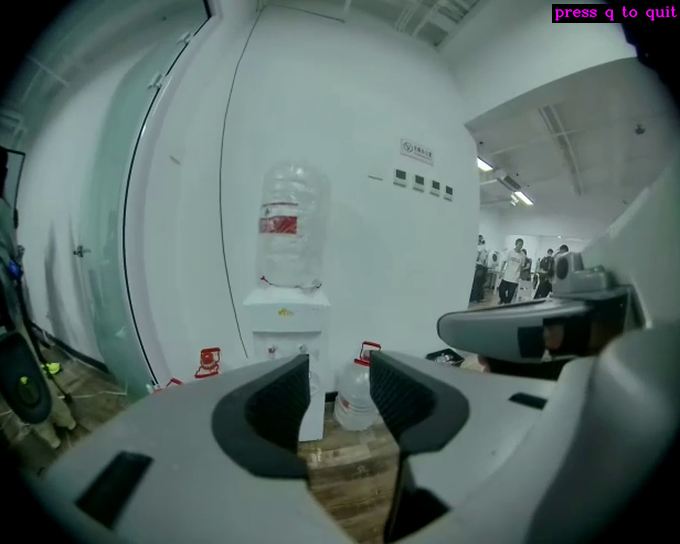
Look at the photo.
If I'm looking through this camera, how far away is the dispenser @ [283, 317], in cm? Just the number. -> 52.5
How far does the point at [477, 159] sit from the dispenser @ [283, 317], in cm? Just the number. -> 181.1
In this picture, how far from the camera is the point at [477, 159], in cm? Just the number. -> 100.3
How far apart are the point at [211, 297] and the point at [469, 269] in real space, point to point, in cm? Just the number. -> 172.8
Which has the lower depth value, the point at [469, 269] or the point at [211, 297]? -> point at [211, 297]
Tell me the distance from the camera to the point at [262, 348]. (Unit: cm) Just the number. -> 53.7
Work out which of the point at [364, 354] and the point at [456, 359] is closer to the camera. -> point at [364, 354]
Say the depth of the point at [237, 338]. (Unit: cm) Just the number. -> 75.1
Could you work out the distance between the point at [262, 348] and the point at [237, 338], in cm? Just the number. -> 33.5
